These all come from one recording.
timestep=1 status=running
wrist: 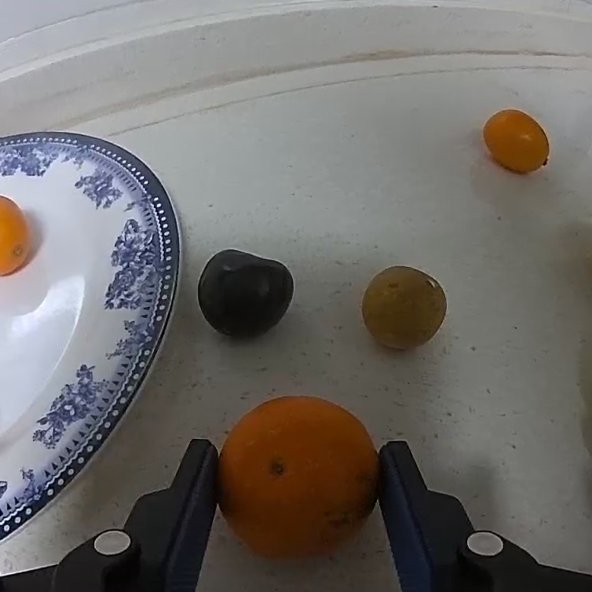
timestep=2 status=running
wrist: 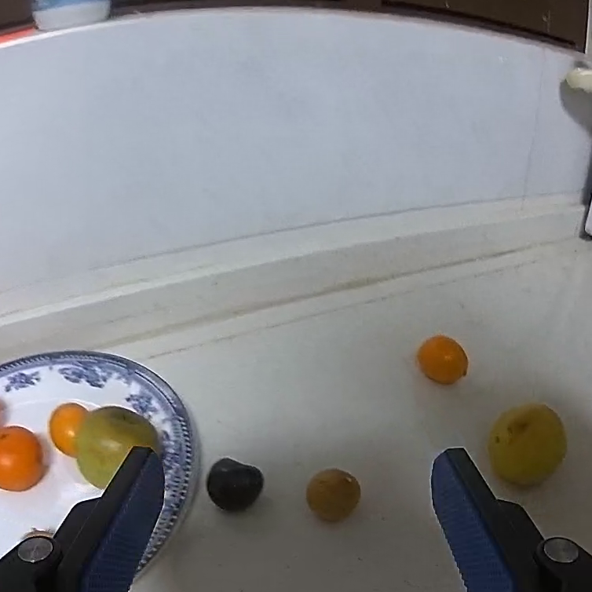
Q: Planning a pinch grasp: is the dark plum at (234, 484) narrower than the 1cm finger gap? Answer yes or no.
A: no
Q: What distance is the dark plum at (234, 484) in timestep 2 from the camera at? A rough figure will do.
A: The distance from the camera to the dark plum at (234, 484) in timestep 2 is 24cm.
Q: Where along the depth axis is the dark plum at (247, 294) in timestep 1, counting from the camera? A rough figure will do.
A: The camera is separated from the dark plum at (247, 294) in timestep 1 by 15cm.
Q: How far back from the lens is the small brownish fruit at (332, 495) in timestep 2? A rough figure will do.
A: The camera sees the small brownish fruit at (332, 495) in timestep 2 at a depth of 24cm.
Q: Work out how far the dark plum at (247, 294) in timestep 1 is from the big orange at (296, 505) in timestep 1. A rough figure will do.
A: The vector from the dark plum at (247, 294) in timestep 1 to the big orange at (296, 505) in timestep 1 has a length of 7cm.
